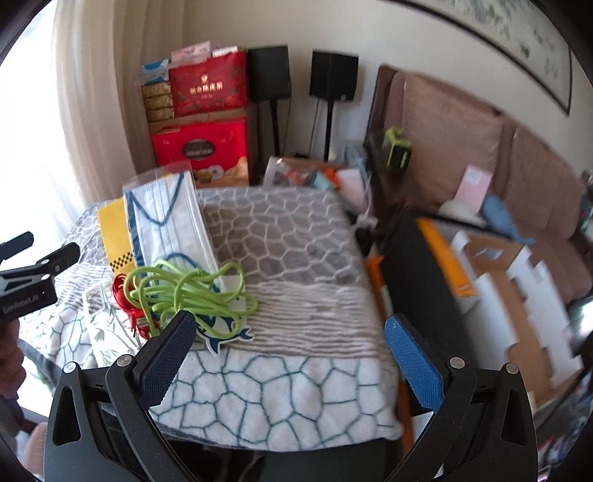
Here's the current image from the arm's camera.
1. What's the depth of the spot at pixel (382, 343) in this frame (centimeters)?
21.3
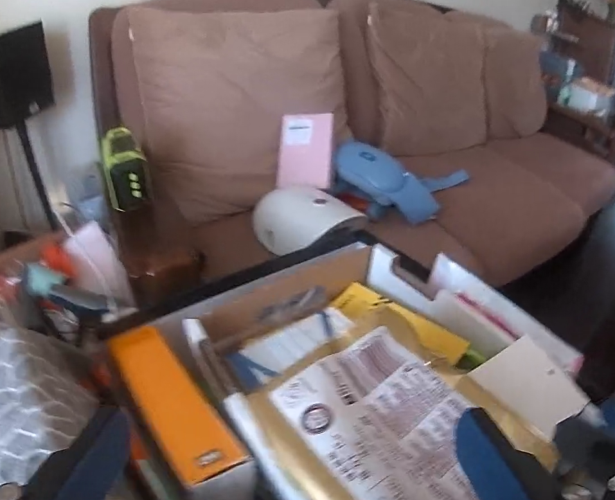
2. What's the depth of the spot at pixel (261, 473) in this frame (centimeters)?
19.8
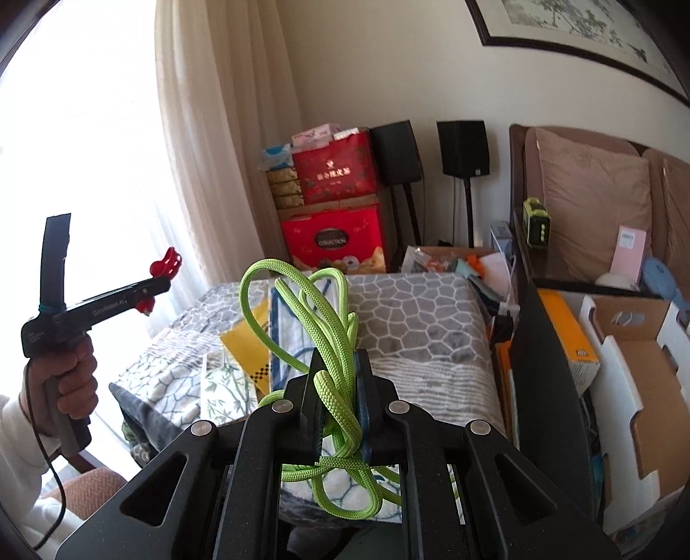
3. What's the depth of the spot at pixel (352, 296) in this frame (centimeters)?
45.1
